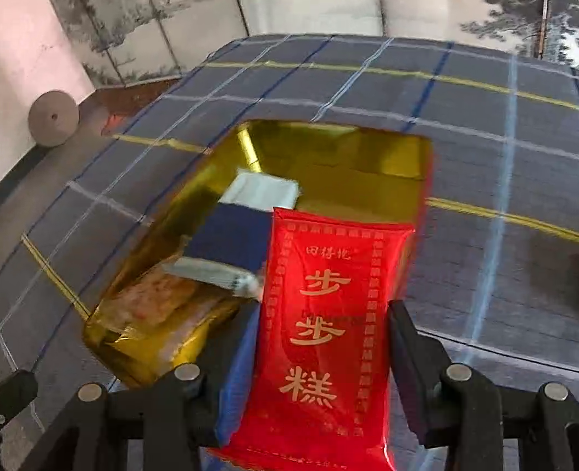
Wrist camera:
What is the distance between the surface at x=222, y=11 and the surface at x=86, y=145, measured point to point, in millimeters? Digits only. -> 1611
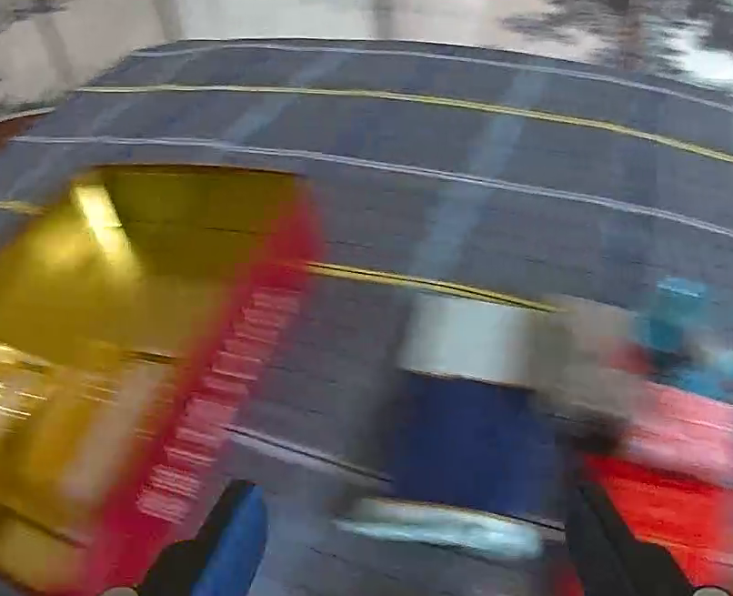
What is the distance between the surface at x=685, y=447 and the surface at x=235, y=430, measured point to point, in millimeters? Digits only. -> 191
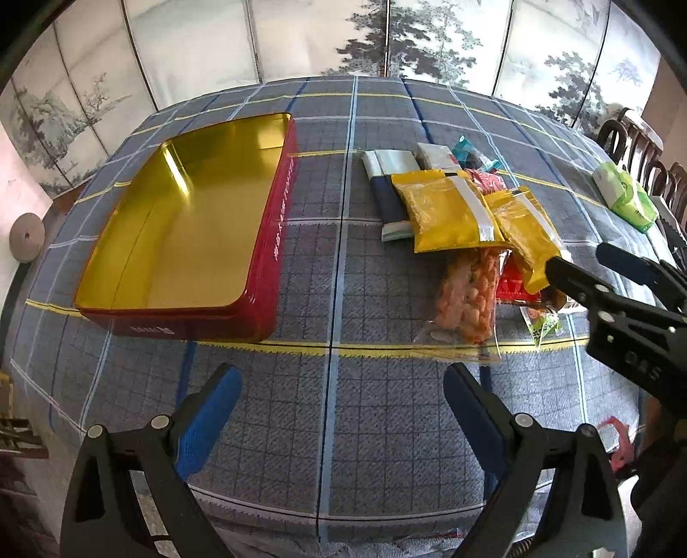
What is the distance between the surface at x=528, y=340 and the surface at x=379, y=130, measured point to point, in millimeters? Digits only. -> 299
